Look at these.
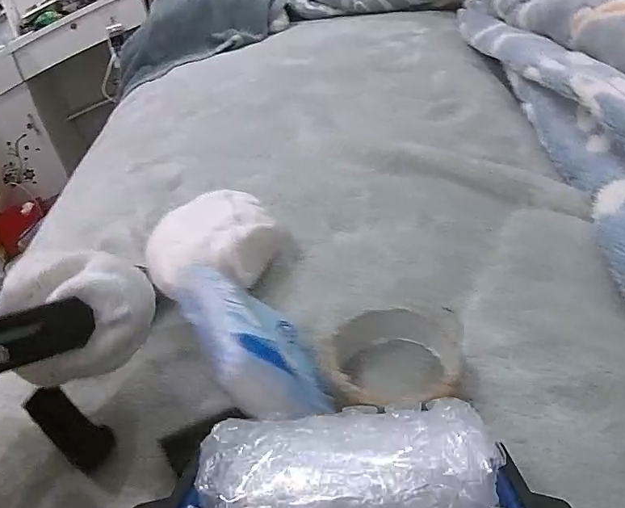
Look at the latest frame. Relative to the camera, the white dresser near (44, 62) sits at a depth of one hundred forty-one centimetres.
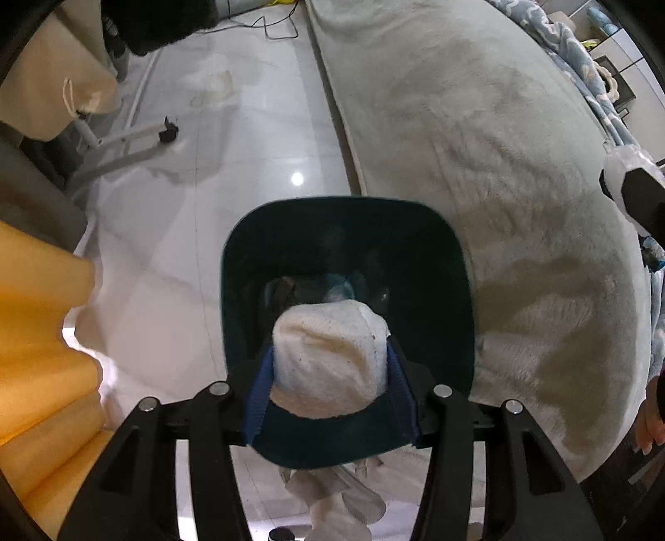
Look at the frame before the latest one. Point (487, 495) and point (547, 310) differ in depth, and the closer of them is point (487, 495).
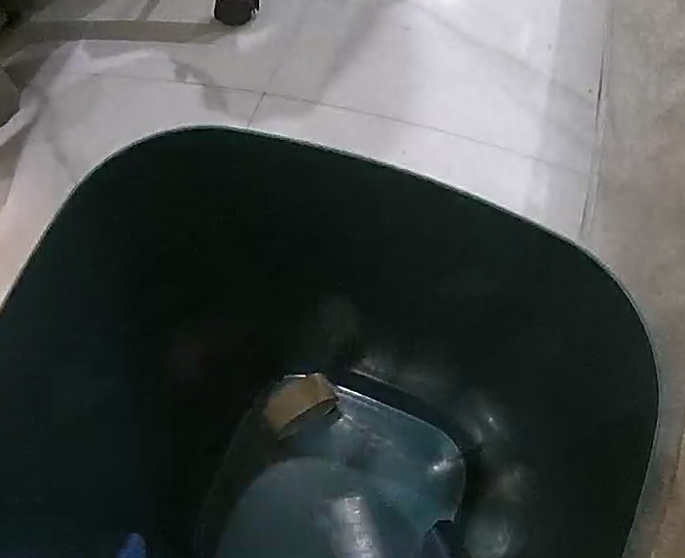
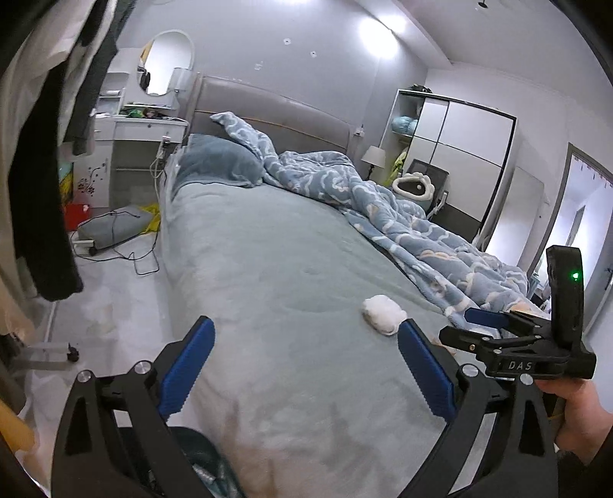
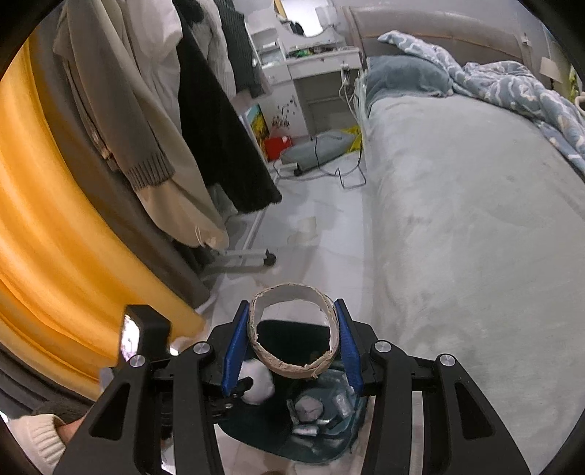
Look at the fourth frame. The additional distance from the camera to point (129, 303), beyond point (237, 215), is nine centimetres.
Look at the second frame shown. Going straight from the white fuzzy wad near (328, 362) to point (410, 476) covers twenty-nine centimetres.
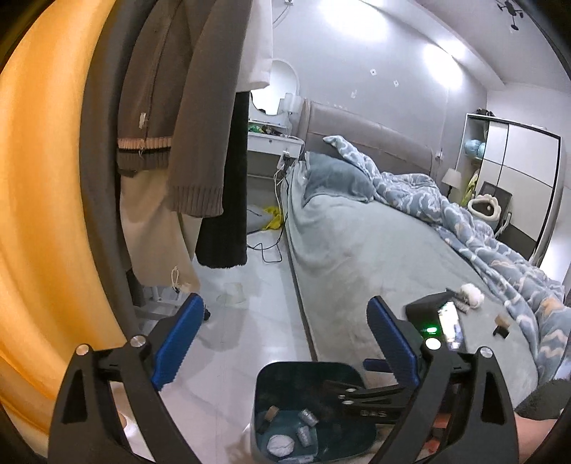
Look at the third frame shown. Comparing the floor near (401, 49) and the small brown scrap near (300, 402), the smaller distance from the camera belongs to the small brown scrap.
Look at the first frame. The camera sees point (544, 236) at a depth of twenty-two centimetres.
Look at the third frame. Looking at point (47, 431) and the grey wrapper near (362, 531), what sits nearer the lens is point (47, 431).
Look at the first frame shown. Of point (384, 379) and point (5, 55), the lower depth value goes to point (384, 379).
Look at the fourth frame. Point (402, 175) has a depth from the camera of two hundred eighteen centimetres.
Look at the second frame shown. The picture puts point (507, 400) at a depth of six centimetres.
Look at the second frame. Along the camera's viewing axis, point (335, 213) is twenty-three centimetres out.
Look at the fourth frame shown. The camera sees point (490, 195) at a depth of one hundred fifty-seven centimetres.
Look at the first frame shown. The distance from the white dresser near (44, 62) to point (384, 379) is one hundred seventy centimetres.
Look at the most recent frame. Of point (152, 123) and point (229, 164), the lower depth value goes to point (152, 123).
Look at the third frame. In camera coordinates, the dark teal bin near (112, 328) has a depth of twenty-five centimetres.
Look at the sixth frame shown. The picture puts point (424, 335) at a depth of thirteen centimetres.
